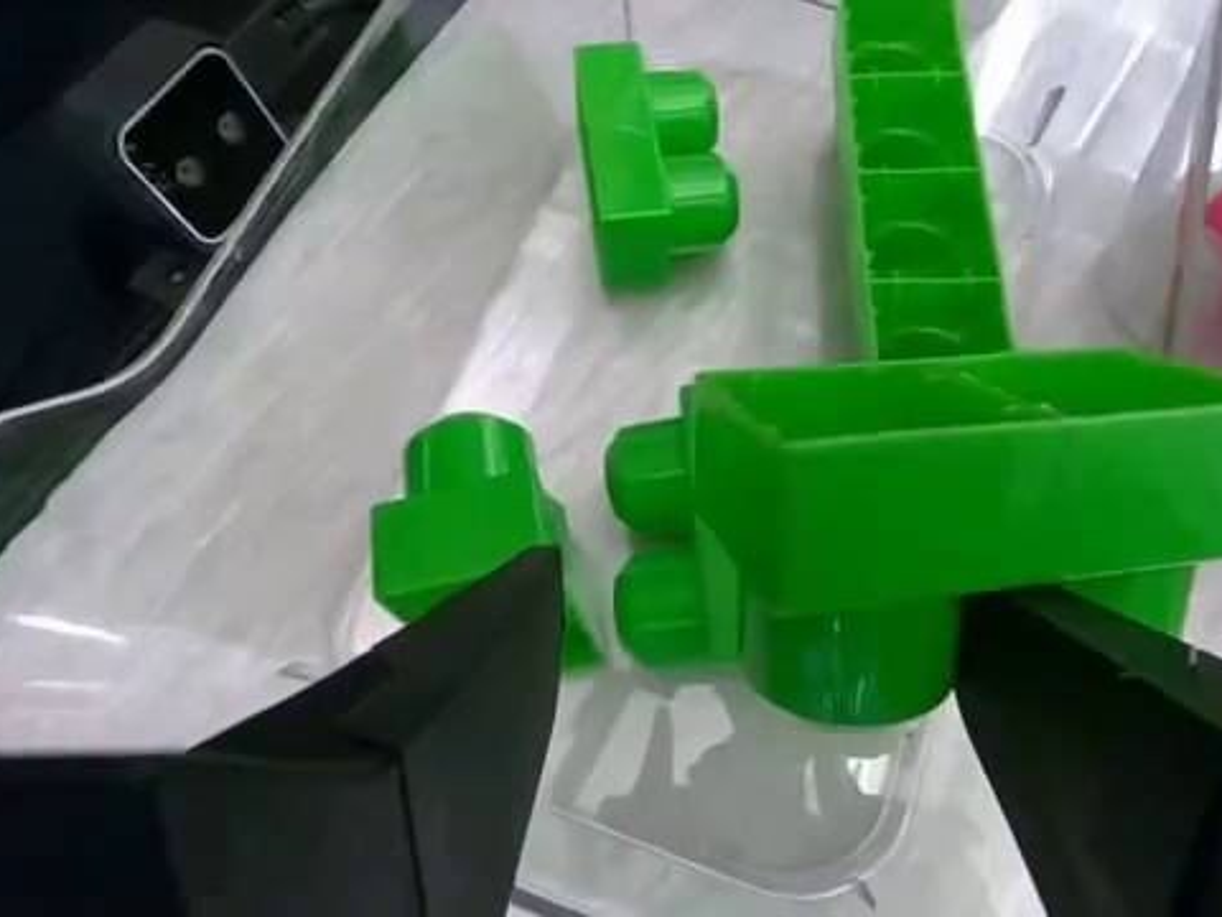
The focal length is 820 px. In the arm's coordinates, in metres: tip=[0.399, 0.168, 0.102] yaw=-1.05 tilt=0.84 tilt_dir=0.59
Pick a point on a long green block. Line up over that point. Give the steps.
Long green block: pixel (978, 505)
Going straight down, the gripper lands at: (752, 593)
Offset right in the image ≈ 0.021 m
Offset up in the image ≈ -0.001 m
Image right, in the arm's axes = (cos(yaw), sin(yaw)) = (cos(-1.05), sin(-1.05)) = (0.498, -0.867)
Image up, in the arm's axes = (-sin(yaw), cos(yaw)) = (0.867, 0.498)
Move = offset right × image right + offset up × image up = 0.021 × (0.498, -0.867) + (-0.001) × (0.867, 0.498) = (0.010, -0.019) m
Target = tip + move = (0.399, 0.168) + (0.010, -0.019) = (0.409, 0.149) m
Distance to move = √(0.010² + (-0.019)²) = 0.021 m
Lined up to begin with (within 0.02 m)? 0.021 ≥ 0.02, so no
